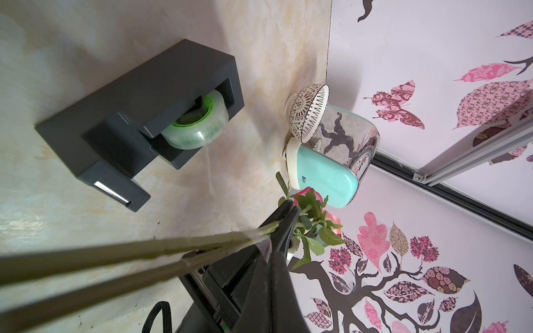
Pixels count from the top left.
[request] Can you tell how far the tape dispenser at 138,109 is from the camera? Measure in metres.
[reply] Looks like 0.108 metres.
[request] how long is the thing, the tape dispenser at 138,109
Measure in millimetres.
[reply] I make the tape dispenser at 138,109 about 112 millimetres.
